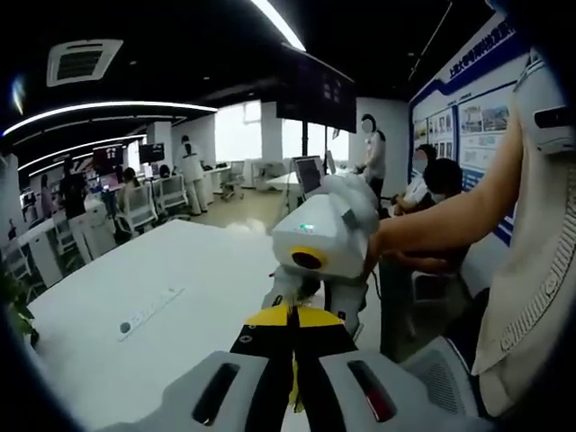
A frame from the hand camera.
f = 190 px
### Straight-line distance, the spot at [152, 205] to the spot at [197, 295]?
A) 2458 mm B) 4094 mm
A

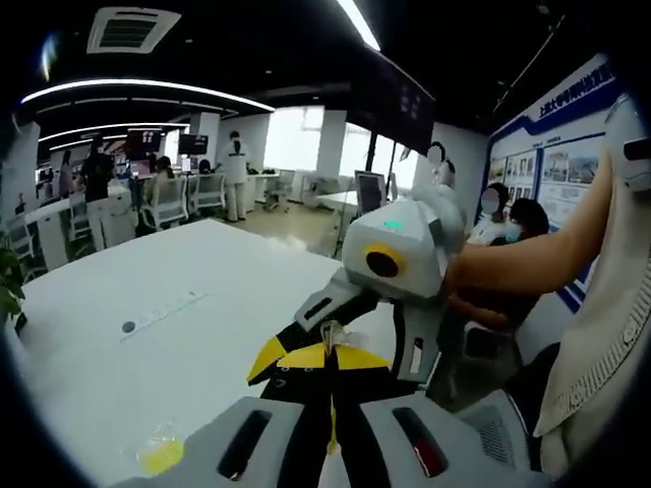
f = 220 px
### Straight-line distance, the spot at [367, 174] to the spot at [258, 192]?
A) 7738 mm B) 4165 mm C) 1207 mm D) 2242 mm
B

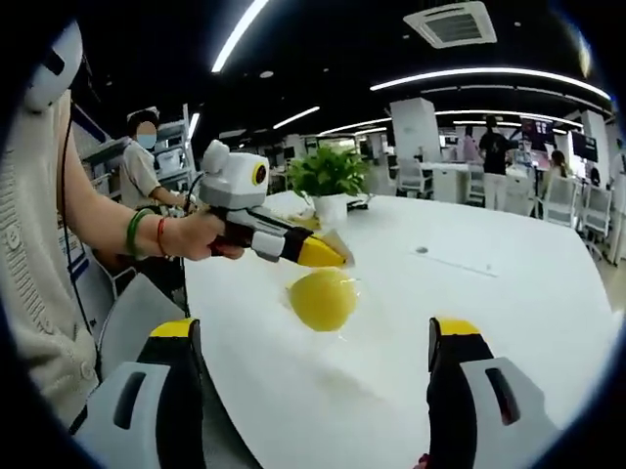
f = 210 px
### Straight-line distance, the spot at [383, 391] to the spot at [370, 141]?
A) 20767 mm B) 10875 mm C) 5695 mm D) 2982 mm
C

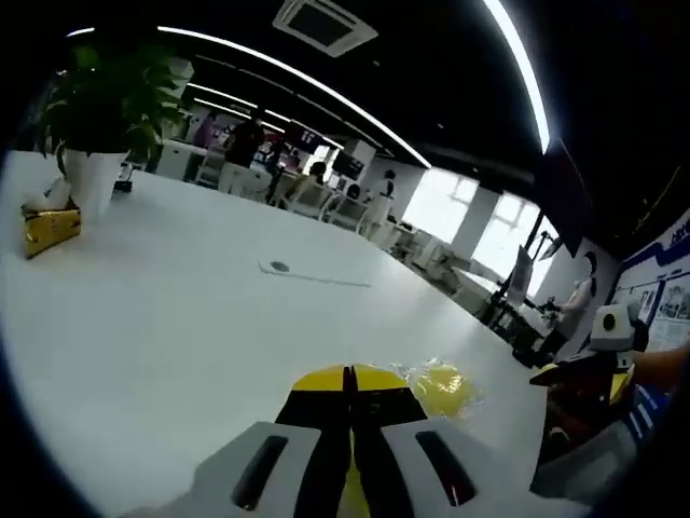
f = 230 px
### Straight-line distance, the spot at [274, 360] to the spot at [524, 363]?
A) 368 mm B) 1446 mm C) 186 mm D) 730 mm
D

